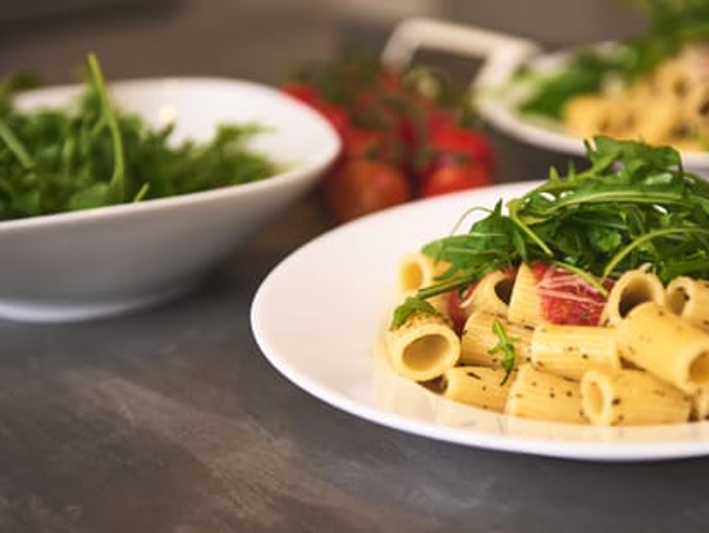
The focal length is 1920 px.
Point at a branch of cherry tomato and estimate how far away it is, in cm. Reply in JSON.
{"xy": [393, 134], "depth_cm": 91.4}
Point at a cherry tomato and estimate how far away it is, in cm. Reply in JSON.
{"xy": [364, 188], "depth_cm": 89.2}
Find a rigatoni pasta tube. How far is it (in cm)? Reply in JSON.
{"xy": [672, 348], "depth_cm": 66.0}
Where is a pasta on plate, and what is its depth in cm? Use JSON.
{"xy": [625, 305], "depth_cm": 71.2}
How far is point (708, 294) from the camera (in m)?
0.687
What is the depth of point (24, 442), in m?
0.725
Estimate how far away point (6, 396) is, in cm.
76.2
